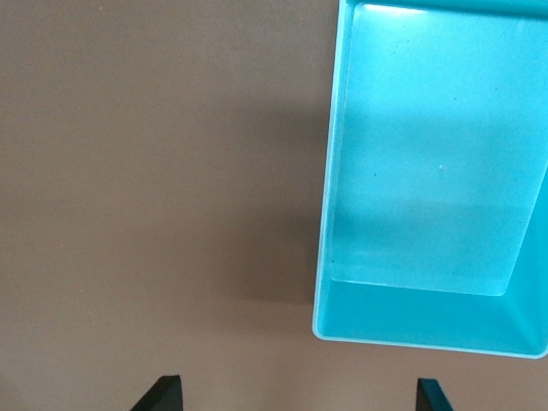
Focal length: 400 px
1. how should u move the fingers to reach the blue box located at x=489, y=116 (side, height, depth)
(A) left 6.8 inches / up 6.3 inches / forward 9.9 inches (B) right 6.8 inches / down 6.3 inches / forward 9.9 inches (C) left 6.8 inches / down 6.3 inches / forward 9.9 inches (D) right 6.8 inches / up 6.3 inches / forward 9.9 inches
(D) right 6.8 inches / up 6.3 inches / forward 9.9 inches
